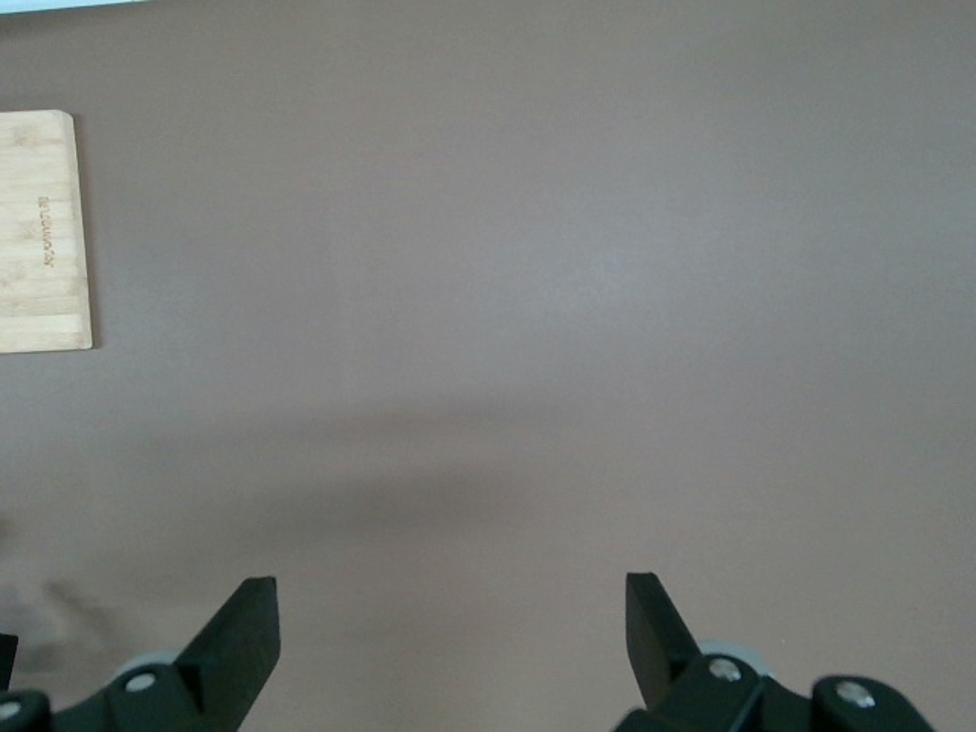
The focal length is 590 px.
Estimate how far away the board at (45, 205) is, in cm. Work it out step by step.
True size ≈ 24.0 cm
Edge pixels: (45, 110), (45, 349)
Size in pixels = 349 − 110 = 239 px
Distance = focal length × true size ÷ size in pixels = 590 × 24.0 ÷ 239 = 59.2 cm
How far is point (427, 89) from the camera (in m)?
0.58
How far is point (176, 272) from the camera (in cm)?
60.3
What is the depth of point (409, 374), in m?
0.60
